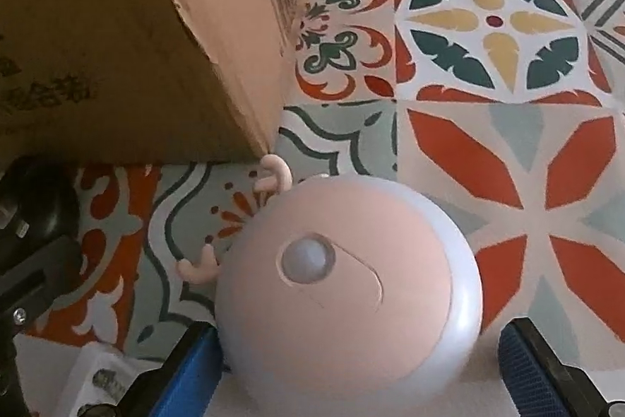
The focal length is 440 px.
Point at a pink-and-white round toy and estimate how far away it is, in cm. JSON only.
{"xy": [353, 290], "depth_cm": 9.7}
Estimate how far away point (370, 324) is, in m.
0.10
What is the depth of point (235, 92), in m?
0.12
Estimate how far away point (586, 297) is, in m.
0.12
